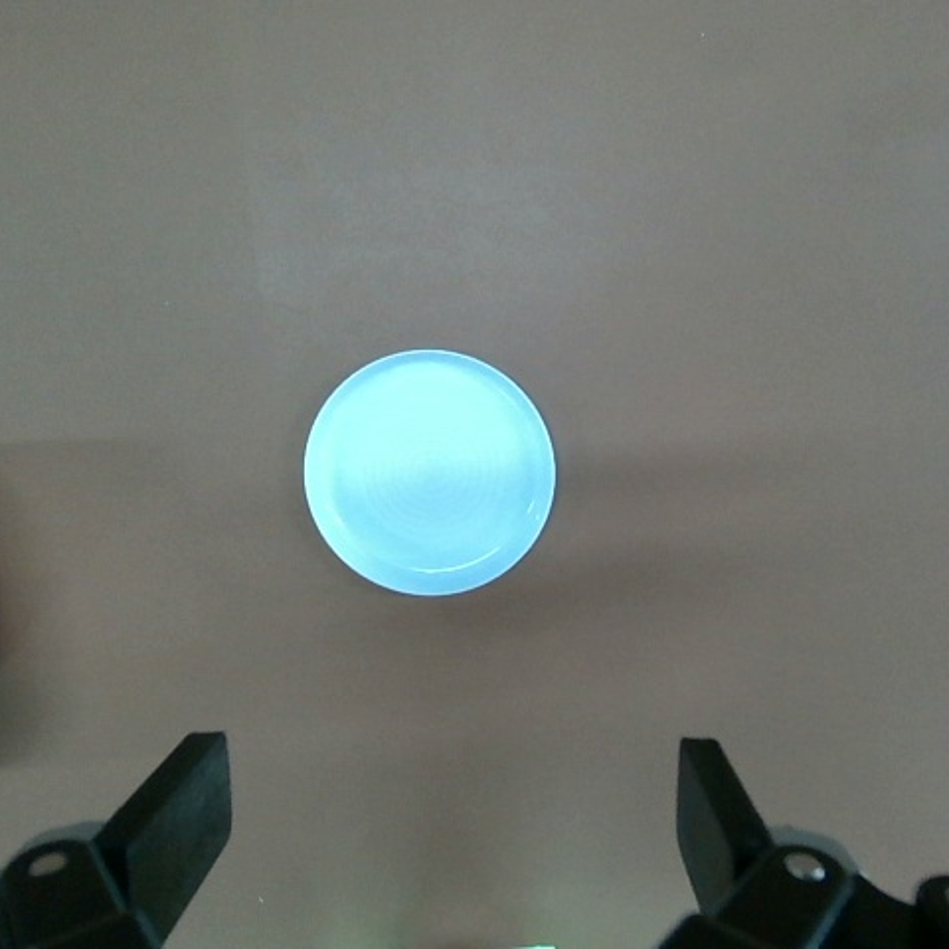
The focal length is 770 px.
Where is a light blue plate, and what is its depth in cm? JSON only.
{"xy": [431, 463], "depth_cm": 57.5}
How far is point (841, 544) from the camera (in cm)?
60.6
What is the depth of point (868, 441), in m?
0.591
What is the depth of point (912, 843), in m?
0.660
